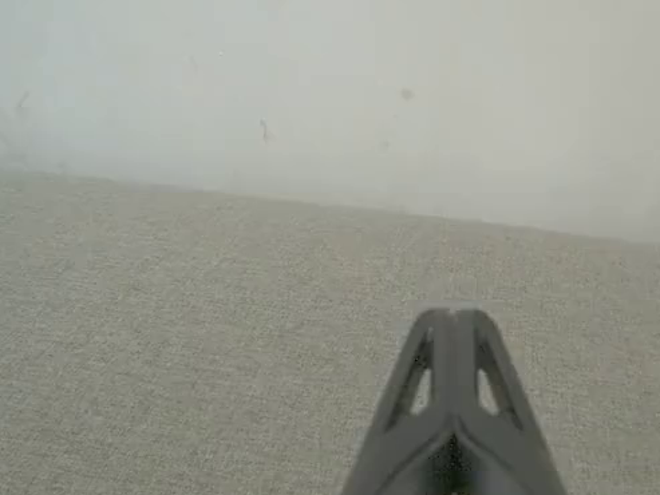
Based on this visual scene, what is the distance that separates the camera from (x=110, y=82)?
617mm

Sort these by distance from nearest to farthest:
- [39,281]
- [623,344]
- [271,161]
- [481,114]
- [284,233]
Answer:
[623,344] → [39,281] → [284,233] → [481,114] → [271,161]

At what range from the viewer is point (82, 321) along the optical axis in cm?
35.4

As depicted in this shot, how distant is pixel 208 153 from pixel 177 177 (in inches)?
1.78

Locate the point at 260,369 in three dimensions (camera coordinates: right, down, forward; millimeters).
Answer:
(-32, 57, 320)

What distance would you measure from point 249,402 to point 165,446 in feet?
0.125

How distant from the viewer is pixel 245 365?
0.322 m

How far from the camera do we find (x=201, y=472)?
10.74 inches

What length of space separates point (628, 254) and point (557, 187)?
148 mm

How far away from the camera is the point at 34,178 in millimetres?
518

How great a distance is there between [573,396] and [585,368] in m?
0.023

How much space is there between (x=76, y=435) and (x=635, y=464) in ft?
0.762

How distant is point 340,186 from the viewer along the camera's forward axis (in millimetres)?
608

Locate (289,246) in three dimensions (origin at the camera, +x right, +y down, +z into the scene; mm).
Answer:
(-24, 0, 417)

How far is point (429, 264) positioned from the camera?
39.8 centimetres

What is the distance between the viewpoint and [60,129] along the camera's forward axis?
0.660 m

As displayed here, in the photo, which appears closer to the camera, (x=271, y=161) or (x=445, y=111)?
(x=445, y=111)

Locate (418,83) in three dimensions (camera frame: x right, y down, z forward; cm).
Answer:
(7.0, -13.2, 53.2)

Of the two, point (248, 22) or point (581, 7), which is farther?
point (248, 22)

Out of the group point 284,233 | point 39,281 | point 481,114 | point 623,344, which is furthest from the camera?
point 481,114

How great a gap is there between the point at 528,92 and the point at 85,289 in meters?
0.343

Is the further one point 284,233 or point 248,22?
point 248,22

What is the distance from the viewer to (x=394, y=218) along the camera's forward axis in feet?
1.479
